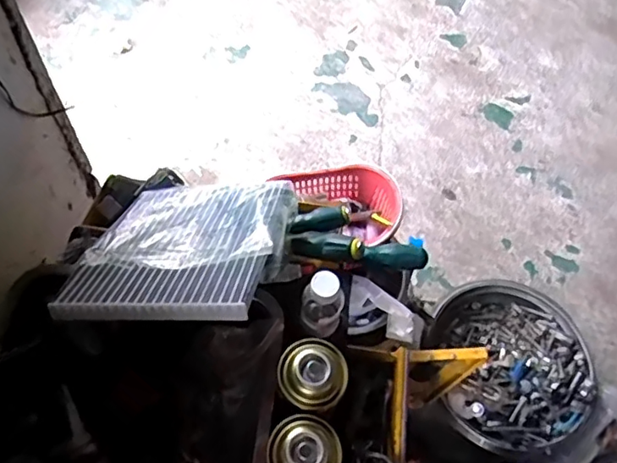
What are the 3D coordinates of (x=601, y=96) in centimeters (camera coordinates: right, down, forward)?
(90.7, -42.0, 179.6)

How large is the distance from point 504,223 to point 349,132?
1.681 ft

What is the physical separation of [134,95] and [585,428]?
147.9 cm

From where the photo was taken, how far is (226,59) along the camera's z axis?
1866 mm

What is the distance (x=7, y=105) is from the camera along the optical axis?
67.3cm

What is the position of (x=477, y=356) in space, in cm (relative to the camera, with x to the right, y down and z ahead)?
(26.3, 19.5, 90.2)

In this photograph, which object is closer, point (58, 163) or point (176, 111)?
point (58, 163)

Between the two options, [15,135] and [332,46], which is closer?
[15,135]

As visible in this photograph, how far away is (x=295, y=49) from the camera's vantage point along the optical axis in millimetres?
1897

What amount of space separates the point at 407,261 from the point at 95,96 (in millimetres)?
1349

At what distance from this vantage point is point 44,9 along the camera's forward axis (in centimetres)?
189.6

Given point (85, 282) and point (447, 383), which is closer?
point (85, 282)

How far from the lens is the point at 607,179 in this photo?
163.3 centimetres

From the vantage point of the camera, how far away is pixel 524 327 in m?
1.286

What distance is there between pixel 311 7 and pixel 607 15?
1020 mm

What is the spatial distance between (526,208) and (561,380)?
552mm

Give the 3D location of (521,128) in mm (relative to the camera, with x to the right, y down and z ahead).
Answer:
(642, -311, 1742)

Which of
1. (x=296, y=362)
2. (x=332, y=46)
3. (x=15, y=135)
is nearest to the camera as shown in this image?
(x=296, y=362)

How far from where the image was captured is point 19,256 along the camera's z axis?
0.729 meters

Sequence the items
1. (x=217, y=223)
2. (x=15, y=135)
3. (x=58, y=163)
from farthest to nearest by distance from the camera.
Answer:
(x=58, y=163) → (x=15, y=135) → (x=217, y=223)

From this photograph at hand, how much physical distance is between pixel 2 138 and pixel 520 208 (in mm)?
1303

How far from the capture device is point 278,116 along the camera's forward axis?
5.683ft

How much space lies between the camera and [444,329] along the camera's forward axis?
50.06 inches
